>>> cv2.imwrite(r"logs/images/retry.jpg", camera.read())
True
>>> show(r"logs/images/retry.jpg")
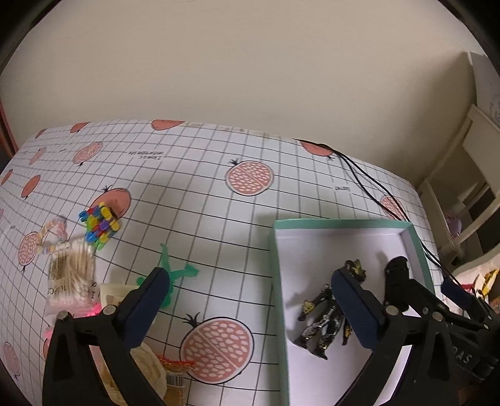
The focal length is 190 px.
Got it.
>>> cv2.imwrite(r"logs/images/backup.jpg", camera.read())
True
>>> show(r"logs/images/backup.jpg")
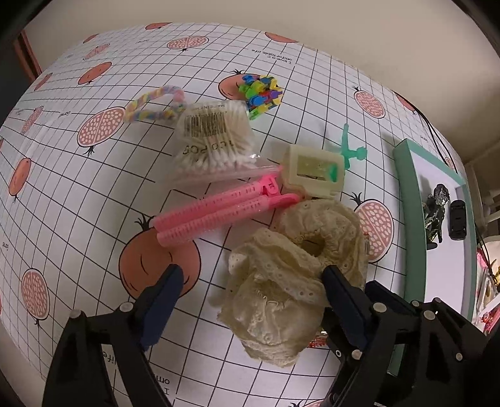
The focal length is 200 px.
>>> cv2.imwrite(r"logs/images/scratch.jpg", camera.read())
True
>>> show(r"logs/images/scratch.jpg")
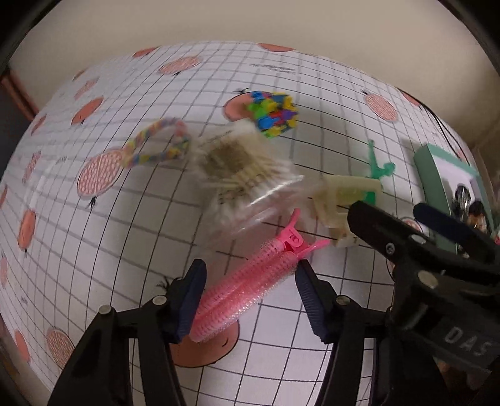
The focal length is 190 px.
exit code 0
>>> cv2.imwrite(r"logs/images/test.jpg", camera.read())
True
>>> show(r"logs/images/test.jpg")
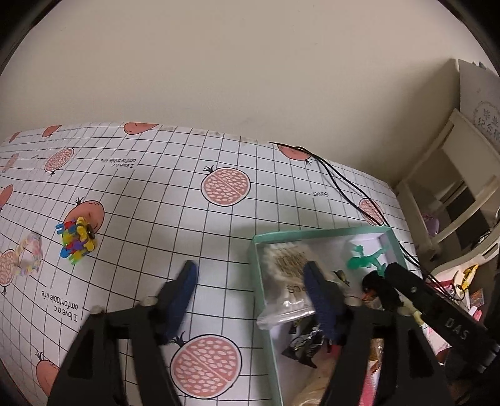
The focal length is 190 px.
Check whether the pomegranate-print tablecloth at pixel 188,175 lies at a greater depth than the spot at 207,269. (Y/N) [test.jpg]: Y
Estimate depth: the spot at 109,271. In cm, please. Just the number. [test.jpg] 15.4
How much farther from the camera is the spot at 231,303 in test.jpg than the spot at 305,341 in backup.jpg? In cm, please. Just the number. 7.9
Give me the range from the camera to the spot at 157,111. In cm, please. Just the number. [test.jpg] 31.9
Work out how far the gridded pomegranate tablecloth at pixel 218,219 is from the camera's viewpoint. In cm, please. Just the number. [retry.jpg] 21.9
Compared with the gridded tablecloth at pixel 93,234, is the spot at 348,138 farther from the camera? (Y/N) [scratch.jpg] Y
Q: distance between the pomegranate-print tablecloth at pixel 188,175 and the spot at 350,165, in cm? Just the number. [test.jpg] 38.0
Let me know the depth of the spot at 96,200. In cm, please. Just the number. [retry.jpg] 20.7
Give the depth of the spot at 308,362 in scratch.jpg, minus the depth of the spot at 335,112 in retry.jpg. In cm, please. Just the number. -20.9
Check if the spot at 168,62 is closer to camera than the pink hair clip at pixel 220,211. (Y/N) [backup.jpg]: N
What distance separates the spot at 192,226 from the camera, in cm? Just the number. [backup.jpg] 13.0
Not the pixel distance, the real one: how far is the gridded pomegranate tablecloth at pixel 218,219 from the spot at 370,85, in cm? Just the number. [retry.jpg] 36.8
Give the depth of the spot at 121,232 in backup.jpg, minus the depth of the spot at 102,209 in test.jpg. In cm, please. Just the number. -4.9
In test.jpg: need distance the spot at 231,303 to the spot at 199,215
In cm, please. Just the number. 10.6
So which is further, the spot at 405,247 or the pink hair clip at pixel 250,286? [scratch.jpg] pink hair clip at pixel 250,286
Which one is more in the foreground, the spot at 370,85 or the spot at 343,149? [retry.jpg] spot at 370,85
